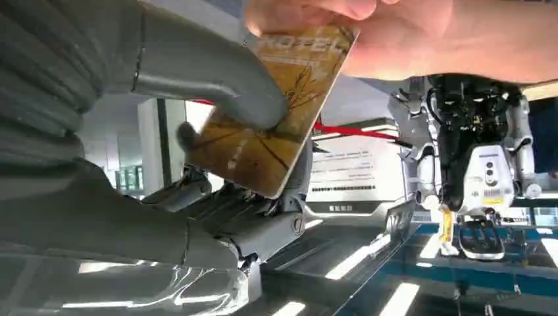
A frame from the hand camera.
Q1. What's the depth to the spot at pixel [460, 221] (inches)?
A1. approx. 68.6 inches

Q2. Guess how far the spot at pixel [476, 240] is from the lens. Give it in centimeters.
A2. approx. 168.0 centimeters

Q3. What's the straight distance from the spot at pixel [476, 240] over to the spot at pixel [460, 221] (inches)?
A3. approx. 5.2 inches

